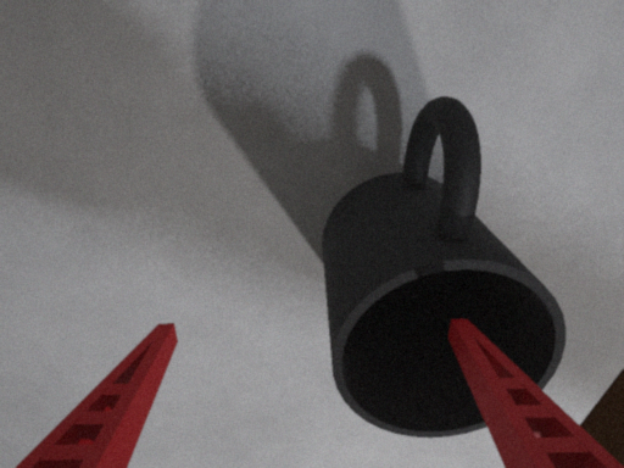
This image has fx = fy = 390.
> What offset, measured in the gripper's frame, separates the fingertips from point column 305, row 51?
Options: 0.1 in to the left, 2.6 in up, 3.3 in forward | 0.1 in to the left, 2.6 in down, 3.3 in forward
0.1 in to the left, 2.6 in up, 3.3 in forward
> Which way must you shift to be aligned with the mug: left or right?
Options: left | right
right
> What is the fingertip distance to point column 127, row 234?
Options: 4.7 in | 10.2 in | 6.9 in
4.7 in
> How far is point column 141, row 316 laterally from where the fingertips are?
Options: 3.5 in to the right | 3.5 in to the left
3.5 in to the left
> In the direction the gripper is pointing, how far off is the mug?
Options: 2.7 in | 4.8 in | 8.7 in
2.7 in
